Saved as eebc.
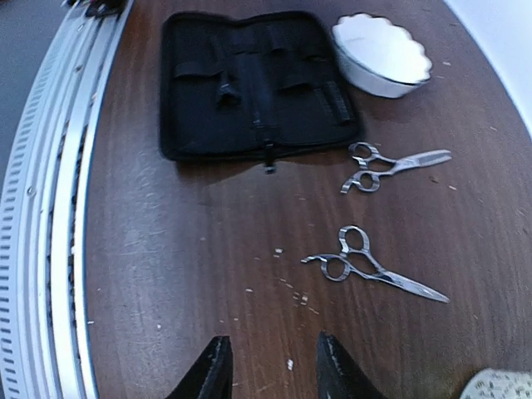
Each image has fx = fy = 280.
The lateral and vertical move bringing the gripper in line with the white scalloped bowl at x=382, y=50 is 0.16m right and 0.14m up.
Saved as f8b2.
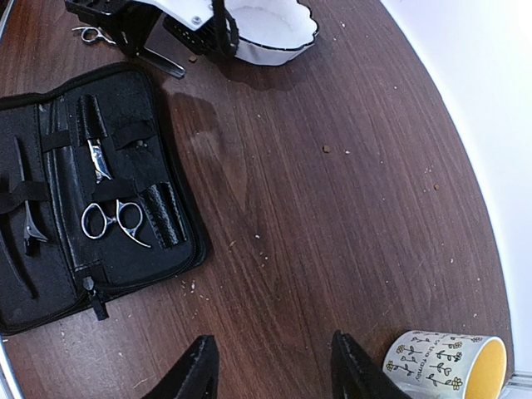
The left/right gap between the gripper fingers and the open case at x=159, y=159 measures 0.10m left.
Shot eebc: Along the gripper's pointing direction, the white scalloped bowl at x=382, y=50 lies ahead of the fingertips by 0.34m.
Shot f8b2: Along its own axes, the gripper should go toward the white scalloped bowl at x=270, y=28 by 0.00m left and 0.16m up.
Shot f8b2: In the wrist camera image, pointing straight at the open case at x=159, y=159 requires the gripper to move up.
